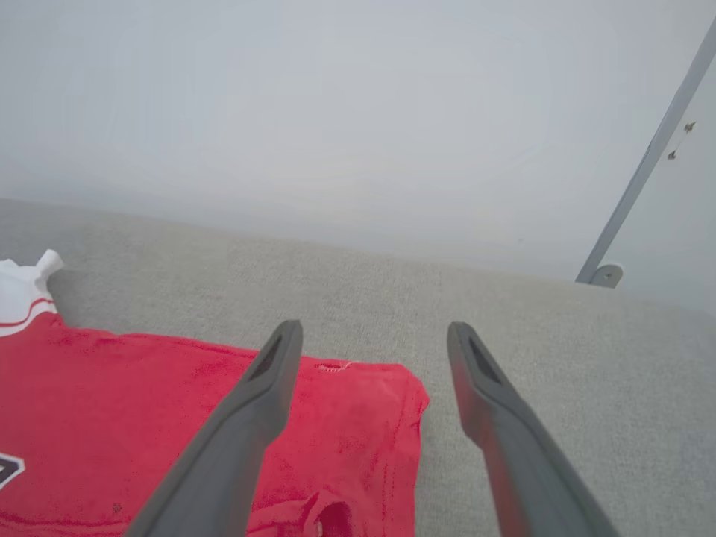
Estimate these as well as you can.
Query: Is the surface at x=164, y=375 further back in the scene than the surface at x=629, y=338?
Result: no
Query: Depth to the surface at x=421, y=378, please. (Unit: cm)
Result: approximately 25.4 cm
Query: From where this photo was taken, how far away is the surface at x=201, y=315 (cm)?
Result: approximately 29.5 cm
